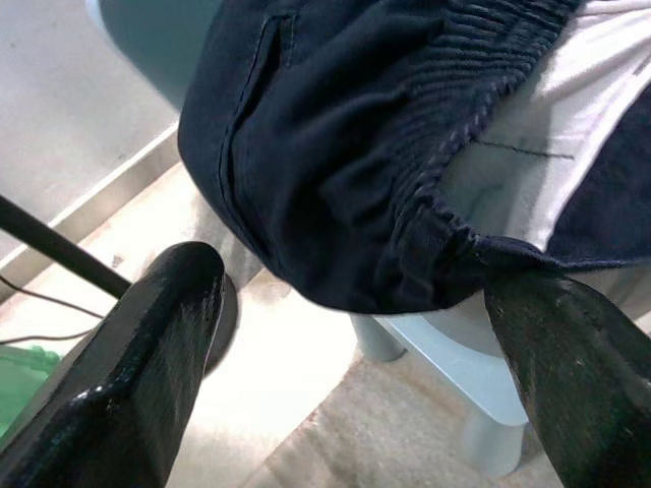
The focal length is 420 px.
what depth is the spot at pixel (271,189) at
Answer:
130 millimeters
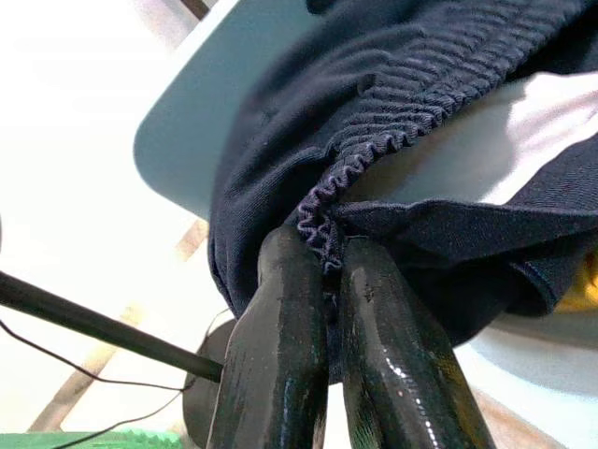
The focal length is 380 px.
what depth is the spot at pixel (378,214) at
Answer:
91 millimeters
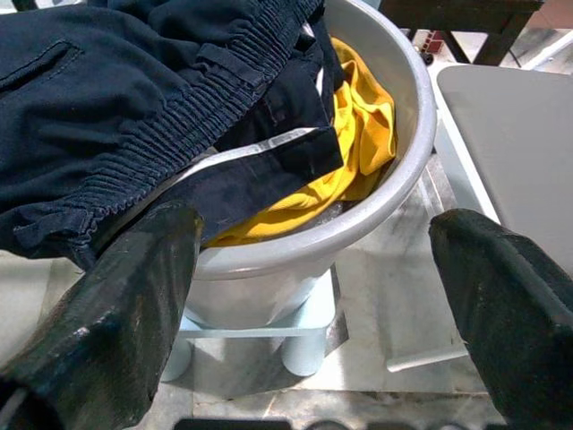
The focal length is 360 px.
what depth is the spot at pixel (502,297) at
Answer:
71 millimeters
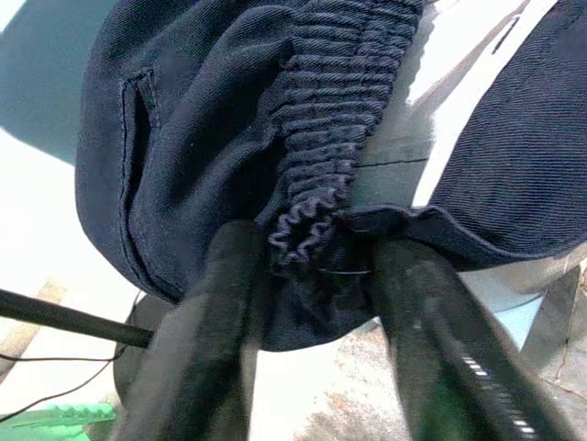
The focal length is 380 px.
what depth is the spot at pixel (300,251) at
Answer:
87 millimeters
